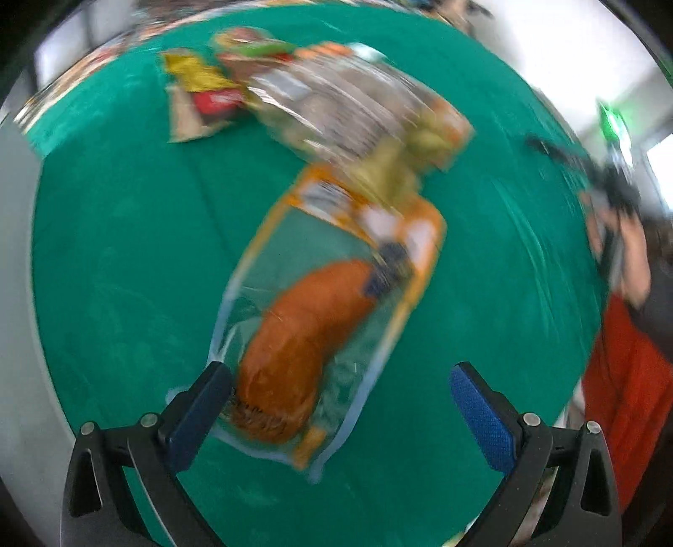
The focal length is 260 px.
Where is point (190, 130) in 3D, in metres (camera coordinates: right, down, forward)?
(-0.107, -0.115, 0.137)

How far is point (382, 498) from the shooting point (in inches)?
4.66

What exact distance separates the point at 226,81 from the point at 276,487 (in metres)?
0.279

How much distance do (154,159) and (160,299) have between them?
112 mm

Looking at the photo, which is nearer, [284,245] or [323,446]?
[323,446]

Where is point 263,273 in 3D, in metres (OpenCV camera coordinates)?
(-0.041, -0.009, 0.138)

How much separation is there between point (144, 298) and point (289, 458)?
12.2 cm

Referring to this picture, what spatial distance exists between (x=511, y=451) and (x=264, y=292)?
0.429 feet

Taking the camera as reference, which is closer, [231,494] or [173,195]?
[231,494]

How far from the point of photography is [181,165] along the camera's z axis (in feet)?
0.471

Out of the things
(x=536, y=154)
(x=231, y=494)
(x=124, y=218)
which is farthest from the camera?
(x=536, y=154)

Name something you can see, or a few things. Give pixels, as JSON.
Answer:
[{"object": "clear orange-edged sausage packet", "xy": [320, 320]}]

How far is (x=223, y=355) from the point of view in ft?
0.406

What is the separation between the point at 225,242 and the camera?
138 mm

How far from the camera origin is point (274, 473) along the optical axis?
0.371 feet

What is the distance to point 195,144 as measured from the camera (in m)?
0.149

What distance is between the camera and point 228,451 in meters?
0.112

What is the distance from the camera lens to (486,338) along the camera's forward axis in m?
0.155
